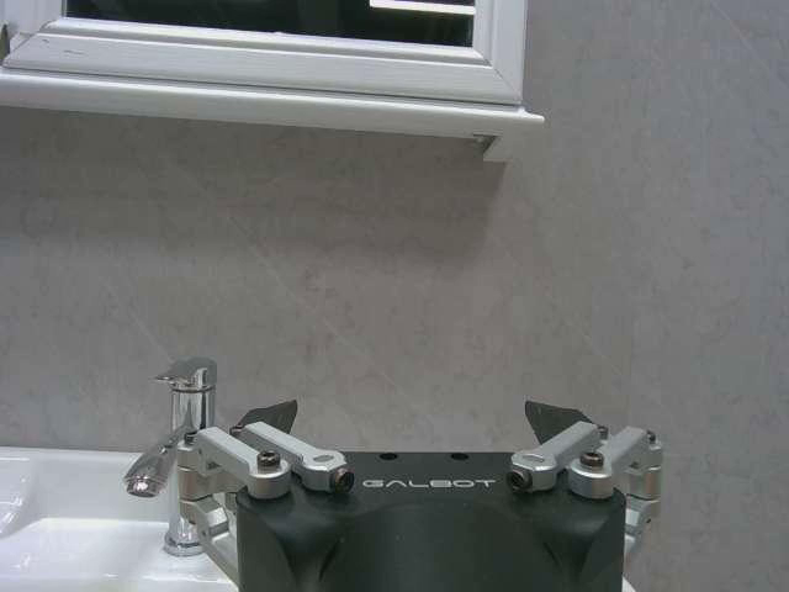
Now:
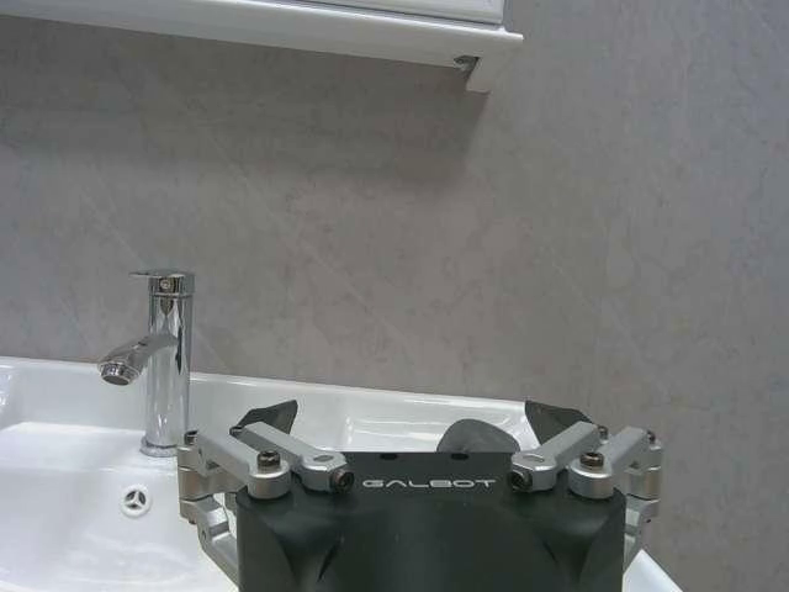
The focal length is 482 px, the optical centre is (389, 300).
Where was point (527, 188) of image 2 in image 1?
[549, 256]
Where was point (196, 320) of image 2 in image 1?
[218, 405]
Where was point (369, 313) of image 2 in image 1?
[393, 390]
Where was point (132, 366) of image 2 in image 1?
[158, 478]
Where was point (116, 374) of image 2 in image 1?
[142, 488]
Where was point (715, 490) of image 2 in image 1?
[764, 562]
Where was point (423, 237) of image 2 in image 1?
[446, 310]
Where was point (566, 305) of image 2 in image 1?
[595, 373]
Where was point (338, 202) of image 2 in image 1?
[358, 279]
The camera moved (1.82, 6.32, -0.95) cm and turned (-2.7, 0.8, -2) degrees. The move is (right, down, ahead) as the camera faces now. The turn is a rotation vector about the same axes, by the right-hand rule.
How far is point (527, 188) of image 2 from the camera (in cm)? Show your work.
Same point in image 1: (549, 256)
Lens distortion: small
Without the rotation = (549, 256) rotated by (2.7, -0.8, 2) degrees = (544, 239)
Shift in y = 239 - 188 = 51 px
Pixels from centre = 239 - 300 = -61 px
Depth = (focal length * move down - pixels from centre * move ahead) / shift = (482 * 6.32 - (-61) * (-0.95)) / 51 = (3046.24 - 57.95) / 51 = 2988.29 / 51 = 58.6 cm
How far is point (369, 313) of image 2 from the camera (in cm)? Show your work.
Same point in image 1: (393, 390)
Lens distortion: small
Without the rotation = (393, 390) rotated by (2.7, -0.8, 2) degrees = (384, 367)
Shift in y = 367 - 313 = 54 px
Pixels from centre = 367 - 300 = 67 px
Depth = (focal length * move down - pixels from centre * move ahead) / shift = (482 * 6.32 - 67 * (-0.95)) / 54 = (3046.24 - (-63.65)) / 54 = 3109.89 / 54 = 57.6 cm
